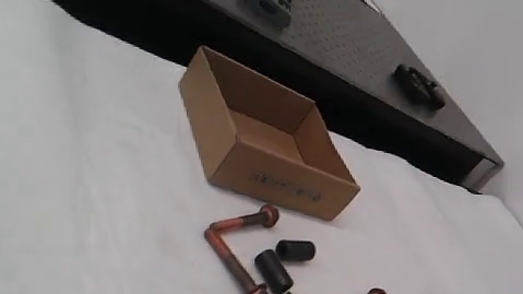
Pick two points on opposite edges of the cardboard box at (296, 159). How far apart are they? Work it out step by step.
True size ≈ 19.0 cm
Edges: (183, 102), (359, 191)
Size in pixels = √((359 − 183)² + (191 − 102)²) = 197 px
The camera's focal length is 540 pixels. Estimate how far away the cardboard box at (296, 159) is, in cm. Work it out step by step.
Distance from the camera = focal length × true size / size in pixels = 540 × 19.0 / 197 = 52.1 cm
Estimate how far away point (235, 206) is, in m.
0.47
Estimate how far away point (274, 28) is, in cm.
68.1
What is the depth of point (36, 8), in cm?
47.1
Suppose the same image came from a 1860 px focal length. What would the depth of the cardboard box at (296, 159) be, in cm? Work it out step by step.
Distance from the camera = focal length × true size / size in pixels = 1860 × 19.0 / 197 = 179.4 cm
